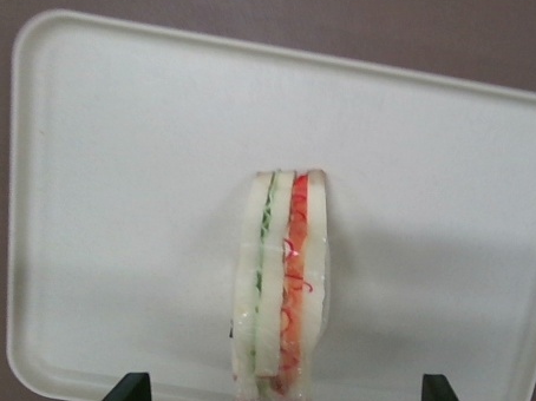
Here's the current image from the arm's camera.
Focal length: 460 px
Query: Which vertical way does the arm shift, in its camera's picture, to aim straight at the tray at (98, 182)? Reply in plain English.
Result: Direction: up.
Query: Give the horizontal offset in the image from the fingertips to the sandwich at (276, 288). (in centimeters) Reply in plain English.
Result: 1.4 centimeters to the left, roughly.
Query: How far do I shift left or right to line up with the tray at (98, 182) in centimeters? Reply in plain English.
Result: 14.0 centimeters to the left, approximately.
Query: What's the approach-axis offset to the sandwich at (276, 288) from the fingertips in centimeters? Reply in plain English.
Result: 9.9 centimeters forward.
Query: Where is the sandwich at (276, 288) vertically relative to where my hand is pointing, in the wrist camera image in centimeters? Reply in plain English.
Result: Go 0.5 centimeters up.
